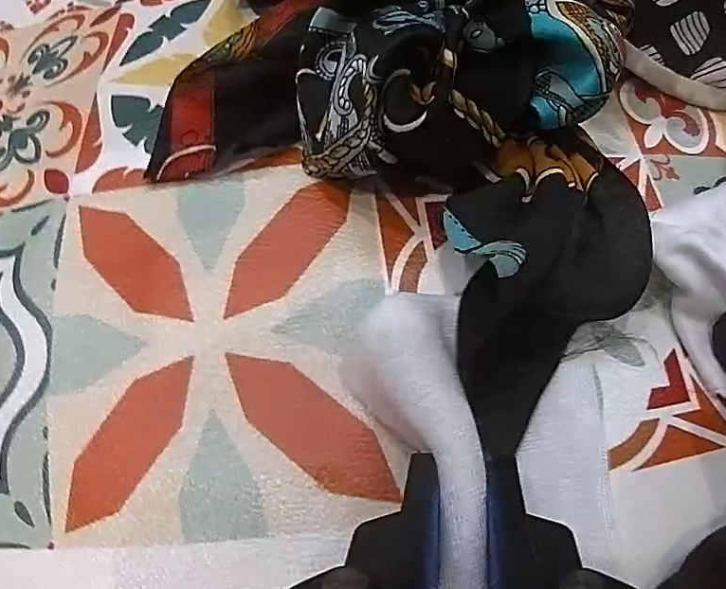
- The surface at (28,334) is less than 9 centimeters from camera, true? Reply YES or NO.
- NO.
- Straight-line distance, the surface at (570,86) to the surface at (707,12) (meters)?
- ~0.093 meters.
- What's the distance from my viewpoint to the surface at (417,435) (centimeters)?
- ~12.4 centimeters.
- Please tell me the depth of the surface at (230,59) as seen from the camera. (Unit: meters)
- ~0.162 meters.
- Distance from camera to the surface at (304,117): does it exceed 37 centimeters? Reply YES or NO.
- NO.
